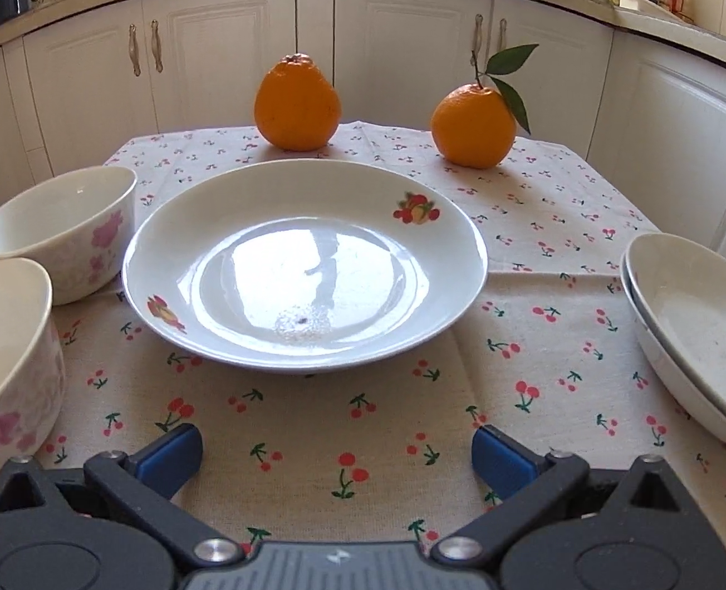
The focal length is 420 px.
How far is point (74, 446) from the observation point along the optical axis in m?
0.135

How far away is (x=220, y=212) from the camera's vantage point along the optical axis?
0.243m

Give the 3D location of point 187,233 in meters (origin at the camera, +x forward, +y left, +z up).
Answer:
(0.223, 0.100, 0.037)

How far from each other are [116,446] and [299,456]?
0.252 feet

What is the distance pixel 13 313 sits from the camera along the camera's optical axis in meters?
0.139

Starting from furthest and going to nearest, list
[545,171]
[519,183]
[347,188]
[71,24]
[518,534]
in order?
[71,24] → [545,171] → [519,183] → [347,188] → [518,534]

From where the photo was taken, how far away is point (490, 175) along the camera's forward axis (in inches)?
14.64

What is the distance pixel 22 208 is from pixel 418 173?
314 millimetres

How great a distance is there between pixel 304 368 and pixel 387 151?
309 millimetres

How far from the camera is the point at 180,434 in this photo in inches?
4.58

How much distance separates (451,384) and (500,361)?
0.100ft

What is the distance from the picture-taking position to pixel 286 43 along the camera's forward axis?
0.849m

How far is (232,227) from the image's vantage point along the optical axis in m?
0.246

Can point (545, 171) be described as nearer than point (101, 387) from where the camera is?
No

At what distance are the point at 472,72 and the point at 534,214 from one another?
80.7cm

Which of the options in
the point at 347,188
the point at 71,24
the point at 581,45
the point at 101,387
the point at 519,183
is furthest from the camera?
the point at 581,45

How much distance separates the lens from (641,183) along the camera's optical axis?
0.862 metres

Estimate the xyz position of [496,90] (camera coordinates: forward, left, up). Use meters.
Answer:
(0.342, -0.127, 0.193)

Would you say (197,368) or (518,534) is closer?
(518,534)

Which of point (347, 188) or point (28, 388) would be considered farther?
point (347, 188)

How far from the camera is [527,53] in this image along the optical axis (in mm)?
291

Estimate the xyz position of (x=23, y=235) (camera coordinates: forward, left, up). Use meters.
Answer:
(0.197, 0.214, 0.044)

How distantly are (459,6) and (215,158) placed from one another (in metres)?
0.822
